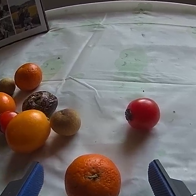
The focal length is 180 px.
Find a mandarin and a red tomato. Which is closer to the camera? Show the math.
Mandarin: pixel (92, 181), depth ~ 10.3 cm
Red tomato: pixel (143, 114), depth ~ 14.2 cm
Comparison: 10.3 < 14.2
Closer: mandarin
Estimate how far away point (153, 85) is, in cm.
19.3
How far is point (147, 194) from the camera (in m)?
0.118
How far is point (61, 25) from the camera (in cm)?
38.3
